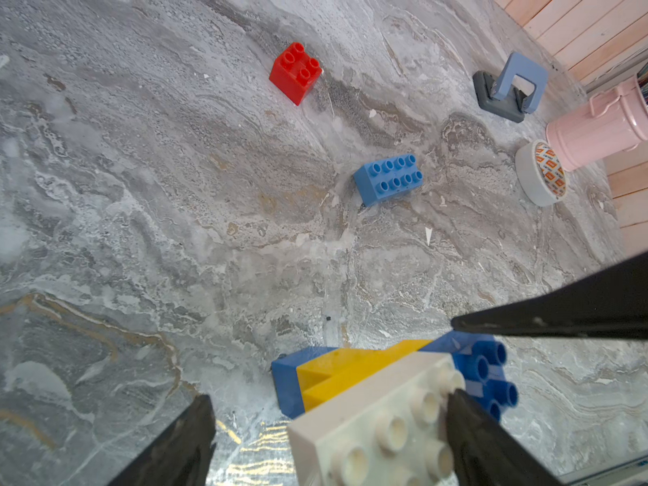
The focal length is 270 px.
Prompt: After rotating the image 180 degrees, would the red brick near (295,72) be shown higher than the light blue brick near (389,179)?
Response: no

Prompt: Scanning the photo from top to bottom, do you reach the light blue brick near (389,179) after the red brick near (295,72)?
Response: yes

